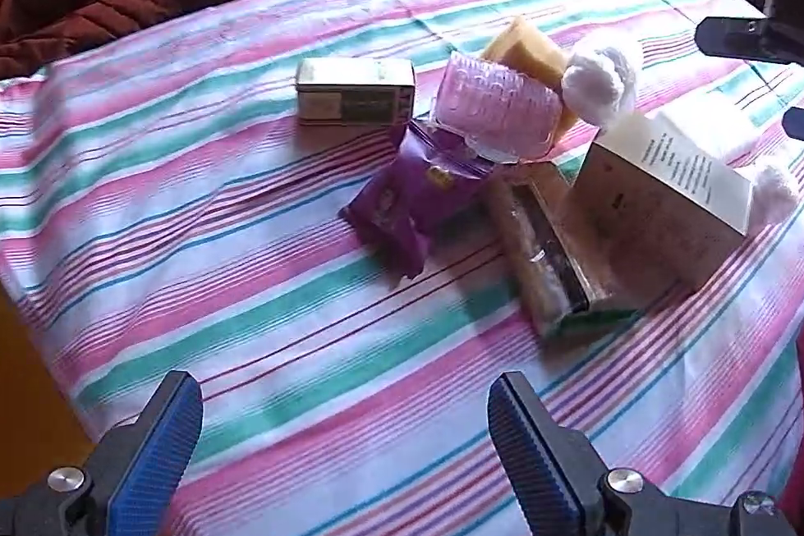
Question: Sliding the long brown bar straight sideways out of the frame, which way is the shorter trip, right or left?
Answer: right

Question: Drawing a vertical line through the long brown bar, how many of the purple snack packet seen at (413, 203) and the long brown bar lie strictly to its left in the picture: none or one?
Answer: one

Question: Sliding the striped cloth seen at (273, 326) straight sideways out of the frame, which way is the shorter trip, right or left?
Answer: left

